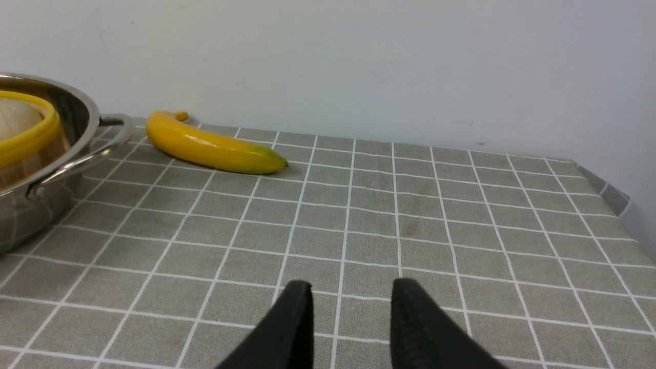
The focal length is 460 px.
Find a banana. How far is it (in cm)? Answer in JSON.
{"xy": [203, 147], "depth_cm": 49.1}
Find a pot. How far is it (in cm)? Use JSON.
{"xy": [35, 200], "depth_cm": 34.9}
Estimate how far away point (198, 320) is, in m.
0.33
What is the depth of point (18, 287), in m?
0.34
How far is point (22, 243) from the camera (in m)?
0.38
